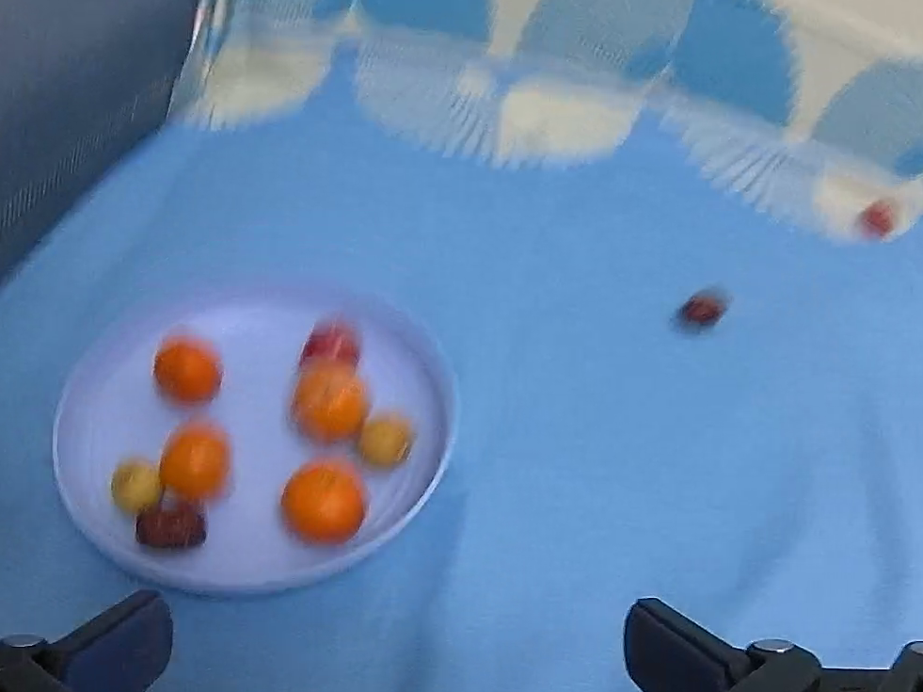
[request] The orange at pixel 323,503 — how wide is it in reality?
[reply] 1.5 in
[request] Pick the nearer of the red fruit at pixel 334,342 and the orange at pixel 323,503.
[reply] the orange
[request] Say the depth of the plate.
[reply] 13.6 in
[request] how far is it the red fruit at pixel 334,342 to the orange at pixel 323,503
[reply] 4.0 in
